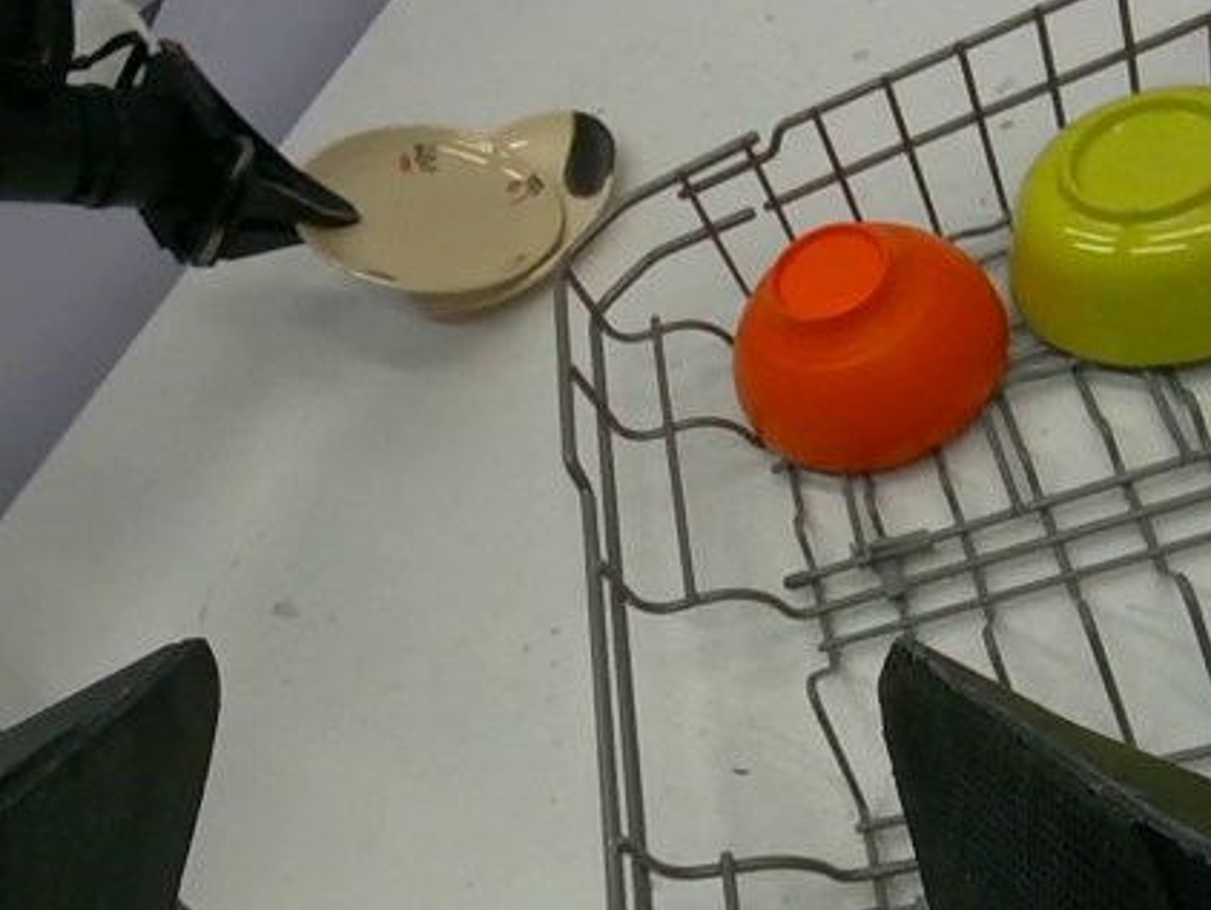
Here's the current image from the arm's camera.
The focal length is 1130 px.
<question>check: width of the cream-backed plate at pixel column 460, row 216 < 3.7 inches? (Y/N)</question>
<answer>N</answer>
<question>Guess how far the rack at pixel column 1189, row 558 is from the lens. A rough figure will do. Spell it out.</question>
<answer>fifteen inches</answer>
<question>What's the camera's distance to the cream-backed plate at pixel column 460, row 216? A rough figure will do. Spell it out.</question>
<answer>twenty-six inches</answer>
